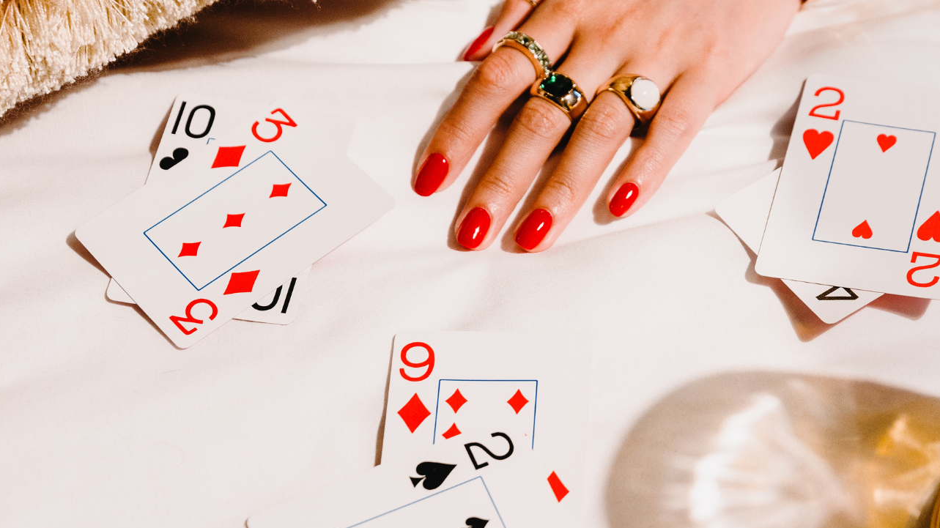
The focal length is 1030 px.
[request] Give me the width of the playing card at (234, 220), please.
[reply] Around 2.1 inches.
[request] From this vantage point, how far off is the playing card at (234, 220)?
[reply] Around 13.8 inches.
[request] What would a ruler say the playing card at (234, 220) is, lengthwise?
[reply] Around 3.5 inches.
